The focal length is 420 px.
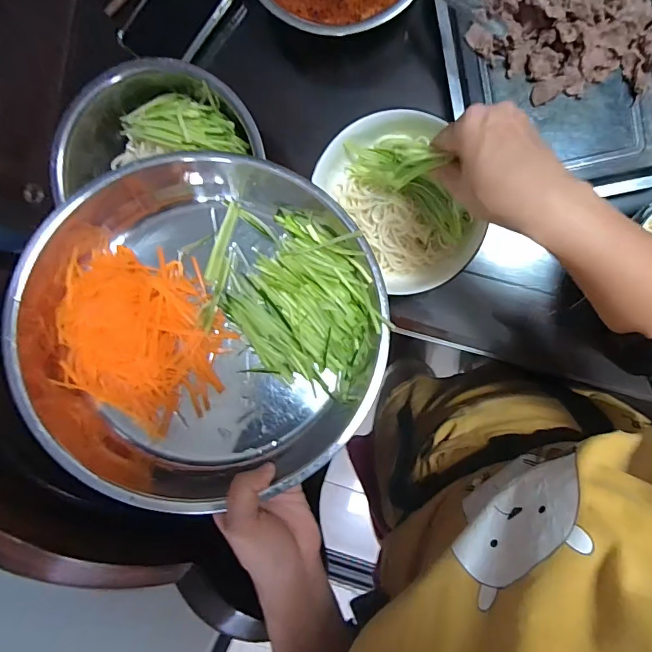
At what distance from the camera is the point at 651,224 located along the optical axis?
0.396 meters

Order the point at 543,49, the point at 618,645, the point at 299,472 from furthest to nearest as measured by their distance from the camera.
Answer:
the point at 543,49 → the point at 299,472 → the point at 618,645

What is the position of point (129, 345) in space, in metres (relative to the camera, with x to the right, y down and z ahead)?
(-0.149, 0.015, 0.344)

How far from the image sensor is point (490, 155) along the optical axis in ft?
0.880

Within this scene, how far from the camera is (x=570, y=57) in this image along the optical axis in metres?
0.417

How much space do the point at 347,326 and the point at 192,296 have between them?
0.452 feet

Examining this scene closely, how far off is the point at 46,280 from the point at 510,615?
0.397m

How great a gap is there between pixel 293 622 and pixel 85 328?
0.901 ft

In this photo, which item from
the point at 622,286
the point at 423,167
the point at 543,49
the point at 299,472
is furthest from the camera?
the point at 543,49

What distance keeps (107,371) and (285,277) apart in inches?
6.16

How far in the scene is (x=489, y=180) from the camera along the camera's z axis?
0.268 m

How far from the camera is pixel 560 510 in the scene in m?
0.225

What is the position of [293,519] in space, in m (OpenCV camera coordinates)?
(-0.024, 0.157, 0.350)

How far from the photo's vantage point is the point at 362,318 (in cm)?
36.8

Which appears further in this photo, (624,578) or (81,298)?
(81,298)

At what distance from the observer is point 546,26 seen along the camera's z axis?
1.339 ft

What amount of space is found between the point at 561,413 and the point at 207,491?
0.352 m

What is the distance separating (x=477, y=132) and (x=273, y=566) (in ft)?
1.118

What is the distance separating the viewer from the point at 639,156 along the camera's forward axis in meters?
0.427

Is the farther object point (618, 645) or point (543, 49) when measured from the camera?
point (543, 49)

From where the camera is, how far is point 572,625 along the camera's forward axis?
184 millimetres

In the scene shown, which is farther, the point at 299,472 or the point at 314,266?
the point at 314,266

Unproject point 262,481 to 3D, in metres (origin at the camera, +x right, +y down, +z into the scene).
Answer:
(-0.046, 0.116, 0.324)
